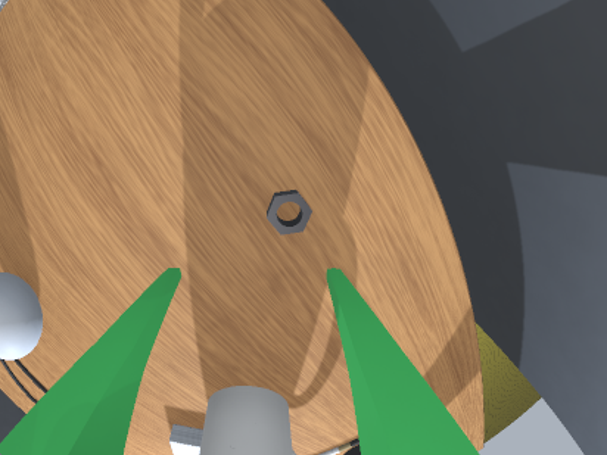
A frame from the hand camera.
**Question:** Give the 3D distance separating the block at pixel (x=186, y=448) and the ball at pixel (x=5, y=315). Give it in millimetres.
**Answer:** 197 mm

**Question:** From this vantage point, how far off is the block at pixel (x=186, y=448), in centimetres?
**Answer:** 17.2 cm

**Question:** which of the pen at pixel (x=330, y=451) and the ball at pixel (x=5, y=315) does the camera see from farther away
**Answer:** the pen

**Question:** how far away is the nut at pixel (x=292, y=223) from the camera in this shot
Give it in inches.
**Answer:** 5.2 in

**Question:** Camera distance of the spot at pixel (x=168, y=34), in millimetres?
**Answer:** 97 mm

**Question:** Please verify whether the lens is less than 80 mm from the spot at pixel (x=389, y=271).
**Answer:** no

